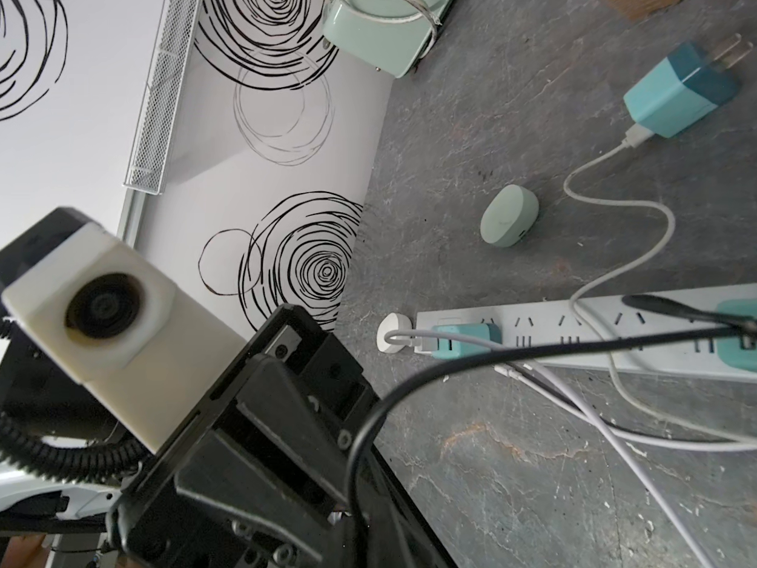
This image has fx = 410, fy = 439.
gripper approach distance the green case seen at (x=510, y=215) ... 30.5 cm.
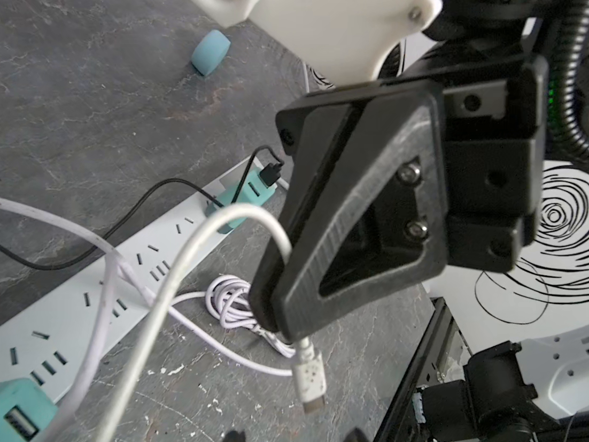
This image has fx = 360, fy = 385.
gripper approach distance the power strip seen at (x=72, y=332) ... 8.5 cm.
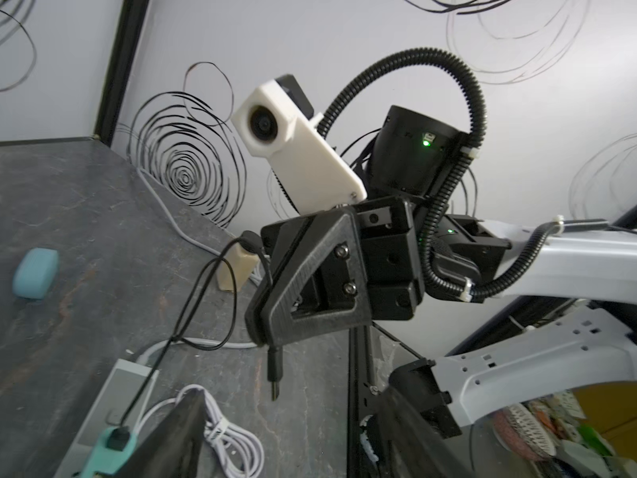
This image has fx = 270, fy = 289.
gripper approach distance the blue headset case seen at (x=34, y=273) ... 18.4 cm.
